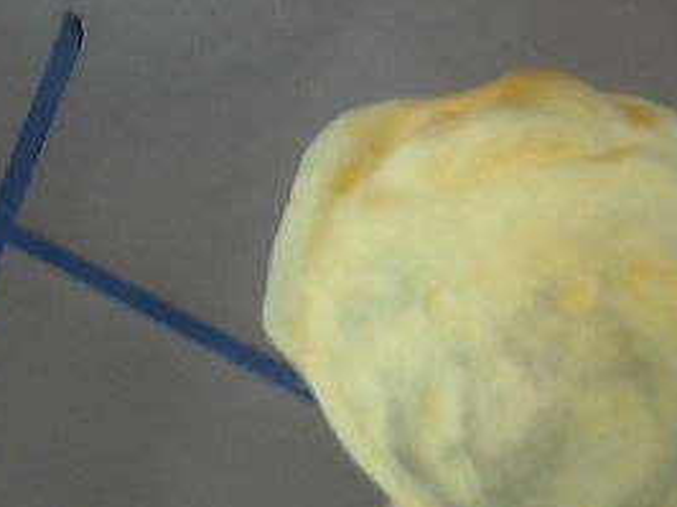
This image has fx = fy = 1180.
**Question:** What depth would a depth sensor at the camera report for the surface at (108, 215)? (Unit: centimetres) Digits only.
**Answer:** 48.7

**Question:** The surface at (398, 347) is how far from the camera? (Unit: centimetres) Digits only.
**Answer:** 14.6

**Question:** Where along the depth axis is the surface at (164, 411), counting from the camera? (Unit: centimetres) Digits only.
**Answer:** 50.9

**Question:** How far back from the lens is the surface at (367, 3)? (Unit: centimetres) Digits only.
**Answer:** 43.4

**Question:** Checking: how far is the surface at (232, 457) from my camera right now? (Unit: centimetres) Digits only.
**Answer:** 50.8

